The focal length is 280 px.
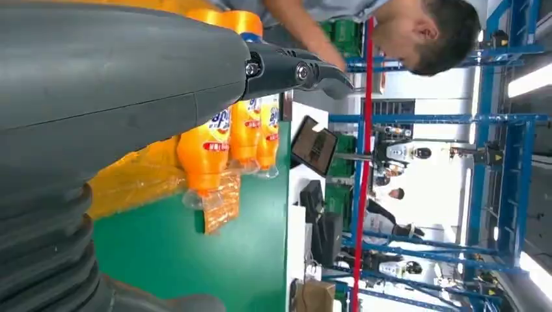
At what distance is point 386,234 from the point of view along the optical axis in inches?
101.86

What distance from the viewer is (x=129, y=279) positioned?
0.37 m
